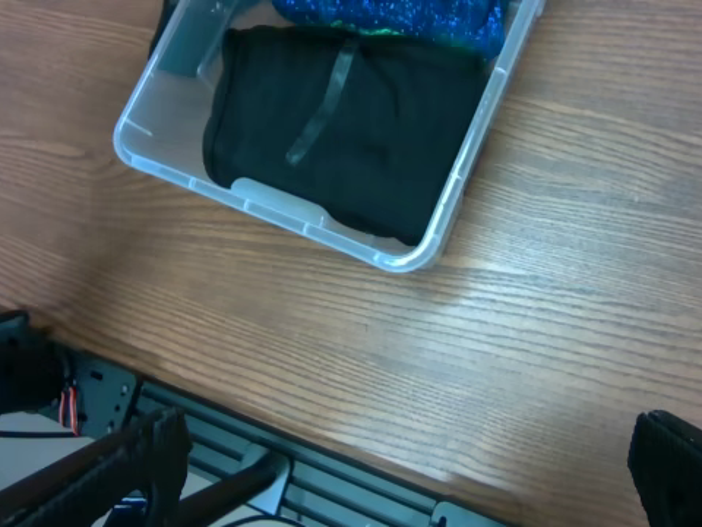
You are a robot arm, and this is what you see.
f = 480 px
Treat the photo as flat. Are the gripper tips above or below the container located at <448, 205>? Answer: below
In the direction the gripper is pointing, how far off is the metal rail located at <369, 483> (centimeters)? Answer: 21.5 centimeters
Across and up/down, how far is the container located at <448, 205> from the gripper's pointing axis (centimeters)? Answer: right by 2.5 centimeters; down by 2.6 centimeters
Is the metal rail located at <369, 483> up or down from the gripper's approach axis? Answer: down
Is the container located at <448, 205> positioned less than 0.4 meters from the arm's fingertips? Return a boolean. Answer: true
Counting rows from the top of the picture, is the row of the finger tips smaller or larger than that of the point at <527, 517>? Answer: smaller
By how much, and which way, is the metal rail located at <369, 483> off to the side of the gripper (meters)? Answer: left by 0.035 meters
